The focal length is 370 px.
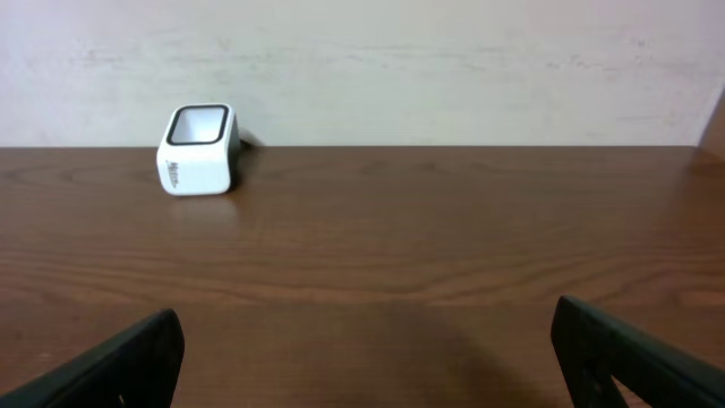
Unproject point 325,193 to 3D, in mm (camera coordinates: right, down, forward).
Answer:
(-44, -12, 483)

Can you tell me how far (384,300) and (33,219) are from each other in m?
0.435

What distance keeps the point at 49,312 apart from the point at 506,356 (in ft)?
1.245

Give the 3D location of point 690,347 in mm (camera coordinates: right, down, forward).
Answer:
(250, 109, 275)

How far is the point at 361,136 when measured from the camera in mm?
606

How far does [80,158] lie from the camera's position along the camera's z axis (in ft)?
1.929

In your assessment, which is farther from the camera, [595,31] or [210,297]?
[595,31]

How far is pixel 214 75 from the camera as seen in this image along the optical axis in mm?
558

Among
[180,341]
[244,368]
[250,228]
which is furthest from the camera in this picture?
[250,228]

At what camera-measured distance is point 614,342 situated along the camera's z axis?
0.072m

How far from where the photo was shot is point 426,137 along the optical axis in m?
0.604

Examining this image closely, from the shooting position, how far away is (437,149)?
60.0 cm

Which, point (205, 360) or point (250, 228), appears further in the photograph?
point (250, 228)

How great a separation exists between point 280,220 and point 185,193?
143 mm

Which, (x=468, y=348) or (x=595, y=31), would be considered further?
(x=595, y=31)

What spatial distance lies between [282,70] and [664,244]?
1.729ft

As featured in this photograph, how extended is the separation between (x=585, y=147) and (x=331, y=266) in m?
0.488

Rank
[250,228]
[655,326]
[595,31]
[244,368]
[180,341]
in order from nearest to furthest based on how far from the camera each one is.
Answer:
[180,341] → [244,368] → [655,326] → [250,228] → [595,31]

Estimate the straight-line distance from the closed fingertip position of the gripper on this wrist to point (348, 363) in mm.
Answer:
194

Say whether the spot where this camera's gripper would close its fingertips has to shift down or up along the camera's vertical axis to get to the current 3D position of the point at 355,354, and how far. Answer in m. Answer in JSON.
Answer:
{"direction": "down", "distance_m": 0.079}

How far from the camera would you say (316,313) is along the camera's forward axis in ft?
1.017

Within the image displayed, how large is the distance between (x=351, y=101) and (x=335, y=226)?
0.243 m

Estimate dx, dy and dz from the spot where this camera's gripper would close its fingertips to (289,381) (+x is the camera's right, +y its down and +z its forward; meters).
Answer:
(-0.049, 0.091, 0.163)

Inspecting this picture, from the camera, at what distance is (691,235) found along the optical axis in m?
0.395

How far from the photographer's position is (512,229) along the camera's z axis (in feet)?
1.339

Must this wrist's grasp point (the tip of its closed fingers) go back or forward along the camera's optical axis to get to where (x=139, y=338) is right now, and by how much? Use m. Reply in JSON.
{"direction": "back", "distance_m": 0.017}

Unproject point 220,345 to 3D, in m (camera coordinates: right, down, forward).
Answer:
(-0.108, 0.111, 0.284)
